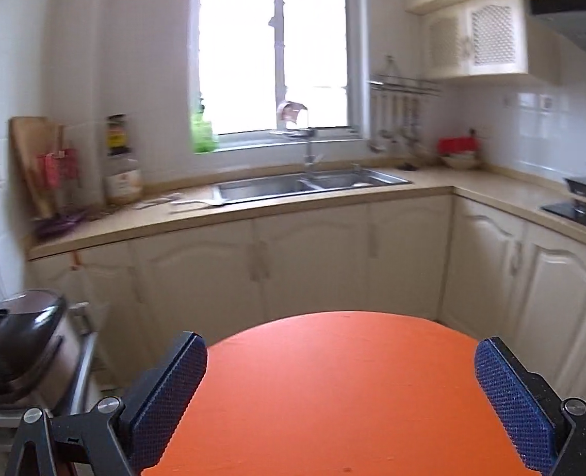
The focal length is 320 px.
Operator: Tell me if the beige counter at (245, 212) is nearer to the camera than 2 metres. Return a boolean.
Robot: true
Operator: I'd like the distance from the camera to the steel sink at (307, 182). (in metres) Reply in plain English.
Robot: Seen from the camera, the steel sink at (307, 182) lies at a depth of 1.47 metres.
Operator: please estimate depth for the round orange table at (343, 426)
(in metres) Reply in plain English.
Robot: The depth at the round orange table at (343, 426) is 0.36 metres.
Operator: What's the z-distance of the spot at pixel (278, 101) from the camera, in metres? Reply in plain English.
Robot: The distance from the camera to the spot at pixel (278, 101) is 1.78 metres.
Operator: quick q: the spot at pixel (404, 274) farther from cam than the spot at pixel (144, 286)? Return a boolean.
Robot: true
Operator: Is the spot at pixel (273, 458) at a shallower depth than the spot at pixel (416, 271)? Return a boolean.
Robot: true
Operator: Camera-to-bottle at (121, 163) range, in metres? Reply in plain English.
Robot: Looking through the camera, the bottle at (121, 163) is about 1.42 metres away.
